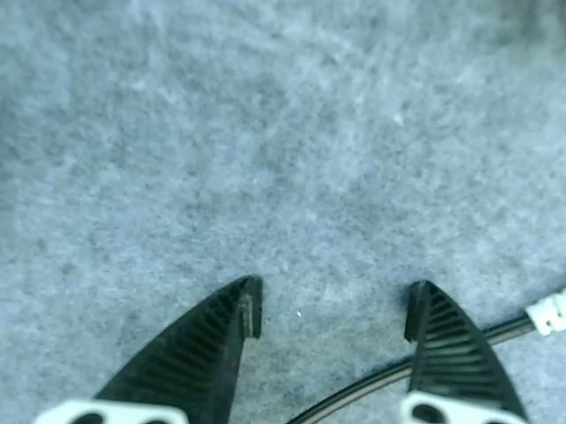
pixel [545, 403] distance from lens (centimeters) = 14
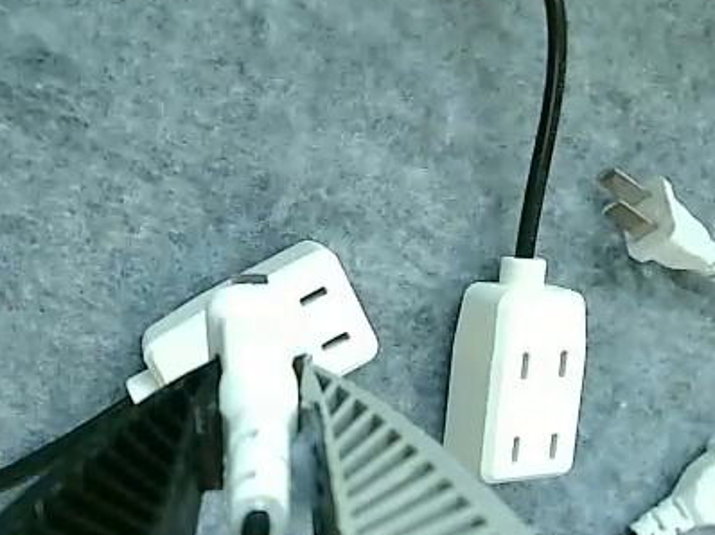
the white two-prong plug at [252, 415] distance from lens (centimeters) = 12
